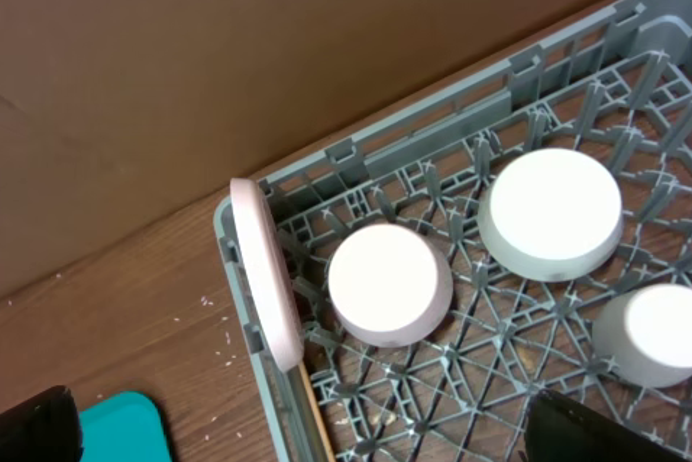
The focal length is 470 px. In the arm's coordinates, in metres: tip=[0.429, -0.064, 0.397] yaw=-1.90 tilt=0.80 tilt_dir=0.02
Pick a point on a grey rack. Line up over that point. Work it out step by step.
Grey rack: at (465, 404)
Going straight down, the gripper lands at: (435, 397)
Offset right in the image ≈ 0.026 m
Offset up in the image ≈ -0.007 m
Image right, in the arm's axes = (cos(yaw), sin(yaw)) = (cos(-1.90), sin(-1.90)) = (-0.323, -0.946)
Image up, in the arm's axes = (-sin(yaw), cos(yaw)) = (0.946, -0.323)
Move = offset right × image right + offset up × image up = 0.026 × (-0.323, -0.946) + (-0.007) × (0.946, -0.323) = (-0.015, -0.022) m
New position = tip + move = (0.429, -0.064) + (-0.015, -0.022) = (0.414, -0.086) m
Distance to move = √((-0.015)² + (-0.022)²) = 0.027 m
Lined up before the move (within 0.02 m)? 0.027 ≥ 0.02, so no
